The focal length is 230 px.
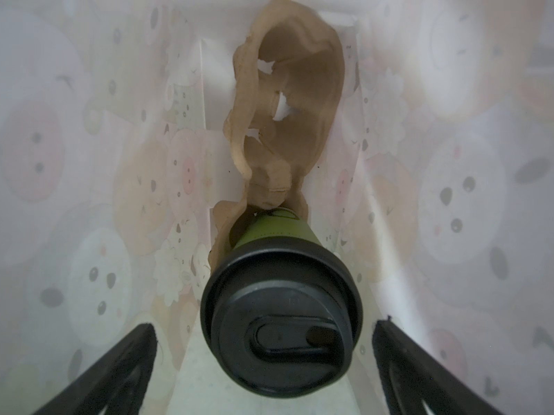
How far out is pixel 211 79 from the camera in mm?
201

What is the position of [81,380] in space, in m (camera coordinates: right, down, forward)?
(-0.055, 0.046, 0.063)

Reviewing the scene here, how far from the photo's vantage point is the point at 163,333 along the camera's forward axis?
0.166 m

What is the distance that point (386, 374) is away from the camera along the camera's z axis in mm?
91

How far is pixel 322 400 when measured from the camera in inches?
8.35

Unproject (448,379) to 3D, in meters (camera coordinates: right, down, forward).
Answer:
(0.047, 0.044, 0.068)

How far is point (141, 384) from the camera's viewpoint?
8.4cm

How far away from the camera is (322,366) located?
0.100 meters

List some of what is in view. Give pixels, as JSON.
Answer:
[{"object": "carrier", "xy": [293, 90]}]

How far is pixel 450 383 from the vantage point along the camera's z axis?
0.066 m

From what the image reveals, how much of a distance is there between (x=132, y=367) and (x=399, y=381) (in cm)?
9.3

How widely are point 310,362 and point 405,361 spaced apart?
3.8cm

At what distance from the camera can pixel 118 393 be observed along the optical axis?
0.075m
